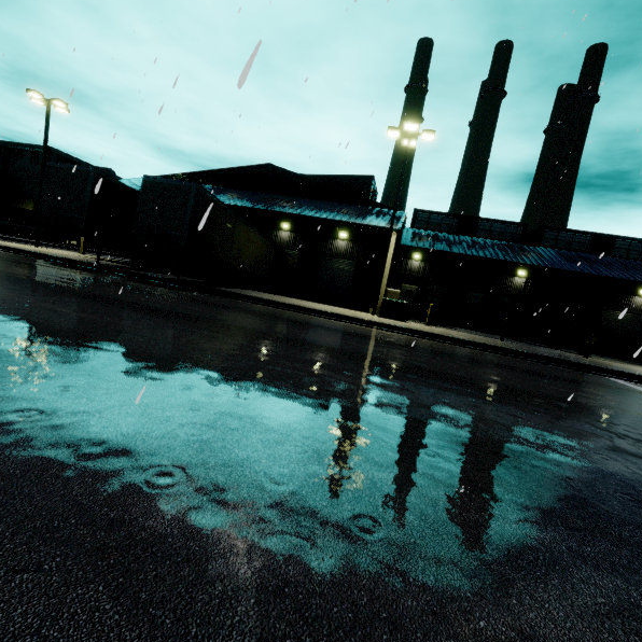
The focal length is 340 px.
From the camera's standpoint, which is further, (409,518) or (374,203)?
(374,203)

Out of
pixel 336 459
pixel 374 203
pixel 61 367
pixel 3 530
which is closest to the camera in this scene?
pixel 3 530

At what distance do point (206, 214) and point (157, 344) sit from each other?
135 inches

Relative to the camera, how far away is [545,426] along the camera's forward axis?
15.8 ft

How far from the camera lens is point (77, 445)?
2.26 m

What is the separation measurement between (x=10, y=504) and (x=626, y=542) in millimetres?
3750

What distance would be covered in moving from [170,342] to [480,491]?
478 centimetres

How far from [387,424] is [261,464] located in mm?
1702

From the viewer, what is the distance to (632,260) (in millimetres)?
32018

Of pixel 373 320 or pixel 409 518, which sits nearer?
pixel 409 518

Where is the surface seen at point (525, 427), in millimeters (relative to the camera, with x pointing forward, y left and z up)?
(4586, -2715, -1417)

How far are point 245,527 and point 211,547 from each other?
215 millimetres

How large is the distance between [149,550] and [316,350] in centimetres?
567

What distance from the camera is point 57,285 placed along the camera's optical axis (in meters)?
9.44

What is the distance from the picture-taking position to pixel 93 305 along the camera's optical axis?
24.7 feet

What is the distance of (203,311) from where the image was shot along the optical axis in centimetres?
976

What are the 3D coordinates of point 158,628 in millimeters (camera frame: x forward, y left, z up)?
(1232, 595, -1128)

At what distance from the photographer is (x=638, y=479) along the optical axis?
351 centimetres

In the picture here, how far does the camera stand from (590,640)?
1.53 metres

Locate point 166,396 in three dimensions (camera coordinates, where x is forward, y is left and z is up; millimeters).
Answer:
(3334, 1511, -744)

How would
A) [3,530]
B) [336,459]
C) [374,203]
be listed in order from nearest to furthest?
[3,530]
[336,459]
[374,203]

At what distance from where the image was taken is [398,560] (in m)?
1.79

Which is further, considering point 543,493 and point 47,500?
point 543,493
